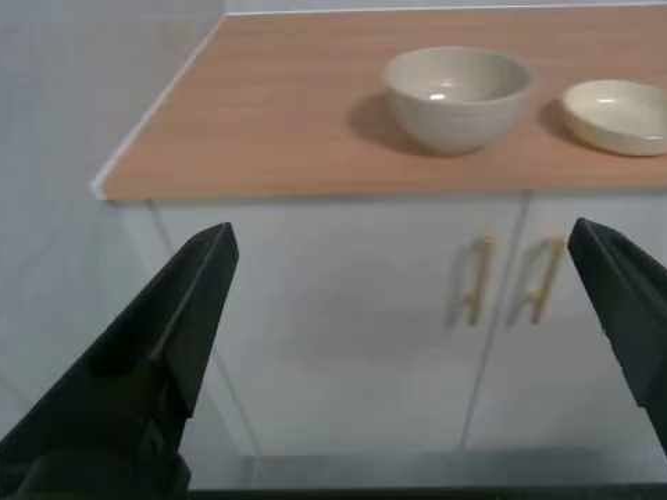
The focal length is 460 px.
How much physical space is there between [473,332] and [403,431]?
1.011 feet

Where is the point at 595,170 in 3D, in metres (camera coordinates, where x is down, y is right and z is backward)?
(-0.070, 0.230, -0.377)

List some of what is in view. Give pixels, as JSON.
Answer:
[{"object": "bowl", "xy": [457, 95]}]

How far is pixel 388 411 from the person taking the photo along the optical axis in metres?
0.724

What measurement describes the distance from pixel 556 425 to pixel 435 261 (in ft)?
1.644

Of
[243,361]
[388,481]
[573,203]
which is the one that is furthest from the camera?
[388,481]

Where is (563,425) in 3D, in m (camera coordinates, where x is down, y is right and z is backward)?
(0.310, 0.405, -0.758)

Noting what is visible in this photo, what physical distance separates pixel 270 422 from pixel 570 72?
676mm

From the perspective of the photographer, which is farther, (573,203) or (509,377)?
(509,377)

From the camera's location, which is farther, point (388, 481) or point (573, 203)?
point (388, 481)

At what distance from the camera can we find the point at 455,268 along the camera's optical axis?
479 mm

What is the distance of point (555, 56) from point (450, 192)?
33.6 centimetres

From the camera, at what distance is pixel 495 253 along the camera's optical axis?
0.463 m

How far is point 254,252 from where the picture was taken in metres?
0.468

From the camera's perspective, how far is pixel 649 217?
0.427m

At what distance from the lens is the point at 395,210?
0.425 meters

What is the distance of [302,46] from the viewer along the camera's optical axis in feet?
2.055

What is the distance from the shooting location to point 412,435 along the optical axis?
2.614ft
